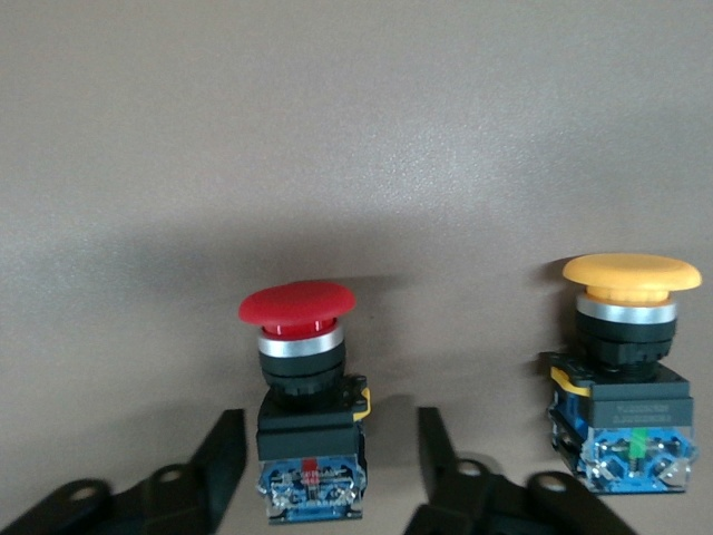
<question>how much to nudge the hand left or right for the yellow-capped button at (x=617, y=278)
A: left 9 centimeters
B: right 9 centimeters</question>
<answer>B</answer>
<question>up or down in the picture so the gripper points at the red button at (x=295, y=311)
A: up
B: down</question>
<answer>A</answer>
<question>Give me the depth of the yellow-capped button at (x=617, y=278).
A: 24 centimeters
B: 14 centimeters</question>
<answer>B</answer>
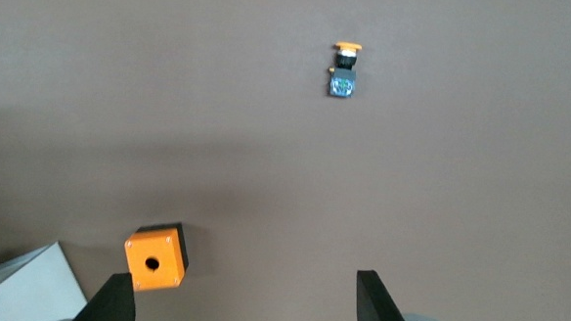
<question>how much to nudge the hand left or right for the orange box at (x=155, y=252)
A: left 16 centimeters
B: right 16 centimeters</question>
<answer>A</answer>
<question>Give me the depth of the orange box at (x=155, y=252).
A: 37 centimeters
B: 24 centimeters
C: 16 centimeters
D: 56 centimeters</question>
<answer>D</answer>
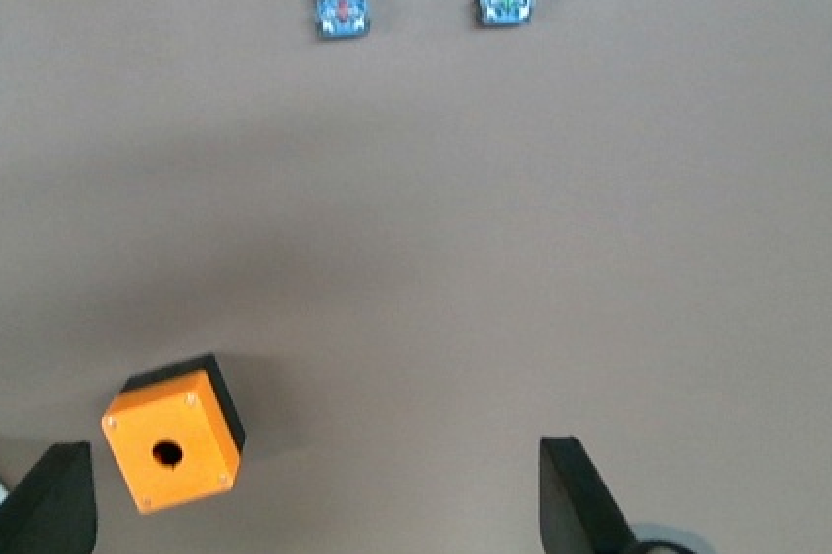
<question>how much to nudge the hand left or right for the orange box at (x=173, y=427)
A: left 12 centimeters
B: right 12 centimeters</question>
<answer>A</answer>
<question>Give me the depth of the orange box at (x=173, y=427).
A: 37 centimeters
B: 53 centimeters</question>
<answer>B</answer>
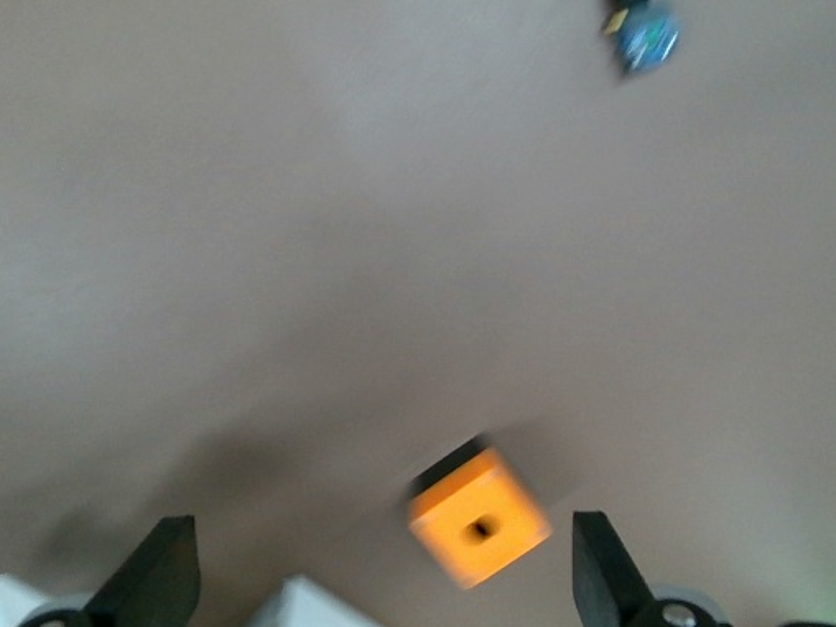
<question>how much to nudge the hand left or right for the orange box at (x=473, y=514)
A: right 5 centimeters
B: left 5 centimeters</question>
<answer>A</answer>
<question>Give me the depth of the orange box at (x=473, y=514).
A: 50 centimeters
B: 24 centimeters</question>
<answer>A</answer>
